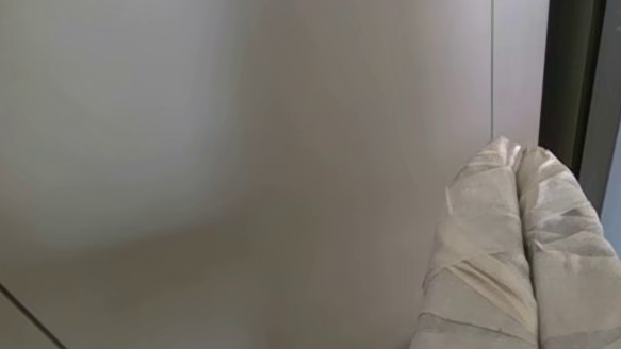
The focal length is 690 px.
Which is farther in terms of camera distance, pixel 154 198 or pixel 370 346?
pixel 370 346

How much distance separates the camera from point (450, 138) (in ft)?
2.341

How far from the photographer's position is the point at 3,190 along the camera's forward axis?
0.512 m

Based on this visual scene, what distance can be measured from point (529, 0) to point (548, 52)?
4.65 inches

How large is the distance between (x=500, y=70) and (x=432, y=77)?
8.6cm

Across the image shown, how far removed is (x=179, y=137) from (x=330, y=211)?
195 mm

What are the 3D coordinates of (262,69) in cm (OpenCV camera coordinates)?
(-3.3, -7.9, 54.6)

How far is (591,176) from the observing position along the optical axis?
771 millimetres

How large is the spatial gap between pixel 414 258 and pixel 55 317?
0.393 m

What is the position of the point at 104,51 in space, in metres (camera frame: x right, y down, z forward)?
(-0.126, -0.077, 0.480)

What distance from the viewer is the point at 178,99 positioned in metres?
0.529

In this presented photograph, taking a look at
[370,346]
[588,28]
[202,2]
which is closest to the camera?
[202,2]

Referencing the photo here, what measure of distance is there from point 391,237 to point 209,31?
0.353 metres

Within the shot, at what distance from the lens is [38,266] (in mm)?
565

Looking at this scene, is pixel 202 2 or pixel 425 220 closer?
pixel 202 2

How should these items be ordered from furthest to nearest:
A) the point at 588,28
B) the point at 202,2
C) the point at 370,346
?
the point at 370,346 → the point at 588,28 → the point at 202,2

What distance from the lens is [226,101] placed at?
1.808 feet

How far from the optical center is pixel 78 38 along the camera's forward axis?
466mm

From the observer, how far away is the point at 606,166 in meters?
0.739

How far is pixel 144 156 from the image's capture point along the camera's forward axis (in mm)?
547

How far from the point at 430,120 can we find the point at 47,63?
0.345 meters

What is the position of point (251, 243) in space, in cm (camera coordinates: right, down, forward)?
(-5.2, 6.4, 66.9)
